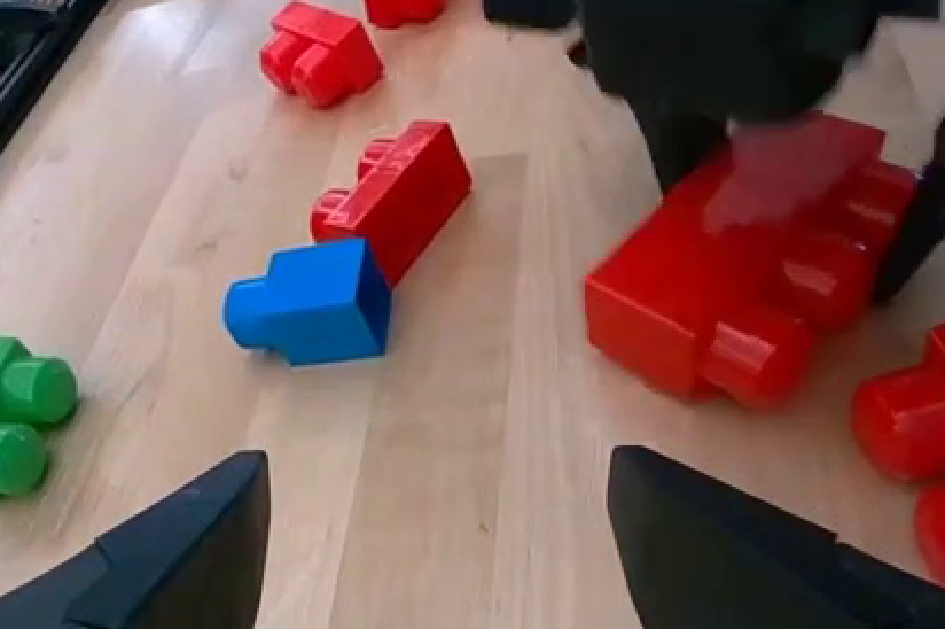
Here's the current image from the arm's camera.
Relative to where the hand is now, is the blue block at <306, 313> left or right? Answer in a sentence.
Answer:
Relative to the gripper, the blue block at <306, 313> is on the left.
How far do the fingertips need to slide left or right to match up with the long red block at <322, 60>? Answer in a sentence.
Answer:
Relative to the jaws, the side-to-side position of the long red block at <322, 60> is 1.4 inches to the left.
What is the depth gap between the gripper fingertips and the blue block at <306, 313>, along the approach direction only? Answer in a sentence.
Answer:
To be level with the blue block at <306, 313>, the gripper must still advance 6.1 inches.
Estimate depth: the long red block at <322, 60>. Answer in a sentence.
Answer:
From the viewpoint of this photo, the long red block at <322, 60> is 14.6 inches away.
